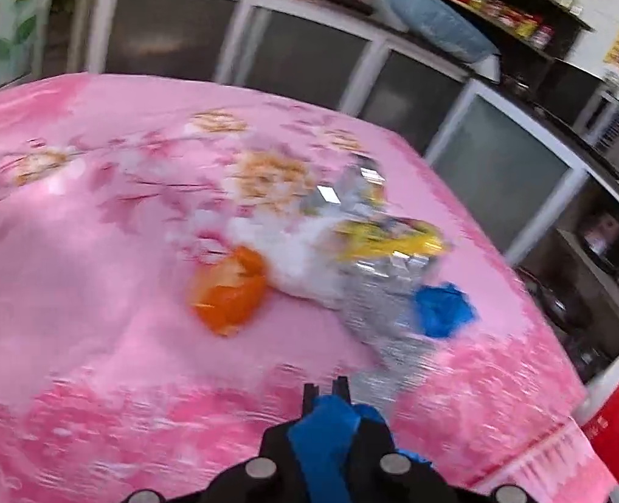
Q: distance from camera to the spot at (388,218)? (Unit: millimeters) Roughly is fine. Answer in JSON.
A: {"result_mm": 336}
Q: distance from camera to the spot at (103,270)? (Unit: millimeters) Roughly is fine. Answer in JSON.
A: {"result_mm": 237}
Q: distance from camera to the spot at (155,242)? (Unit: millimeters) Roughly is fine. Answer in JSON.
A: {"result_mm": 277}
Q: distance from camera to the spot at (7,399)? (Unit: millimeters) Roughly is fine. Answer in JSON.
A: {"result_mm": 142}
